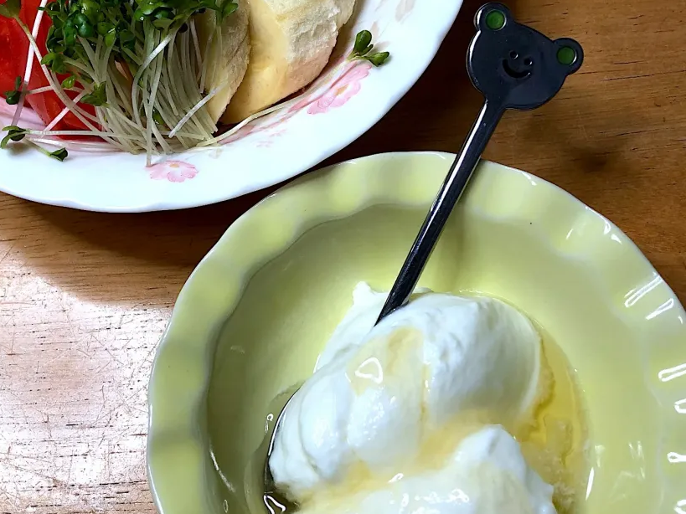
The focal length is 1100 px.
Compute the depth of the tomato slice seen at x=0, y=29 in camera coordinates. No need to be exact. Roughly 282 mm from the viewpoint.
how far away is the spoon handle seen at x=443, y=206 from the spot at pixel x=291, y=60
No need to be exact. About 56 mm.
640 mm — is the banana slice seen at x=224, y=43 closer than that to the camera? yes
Checking: how far is the black bear-shaped spoon seen at x=503, y=88 from my camera right now? No need to be exact. It's roughly 261 mm from the lens.
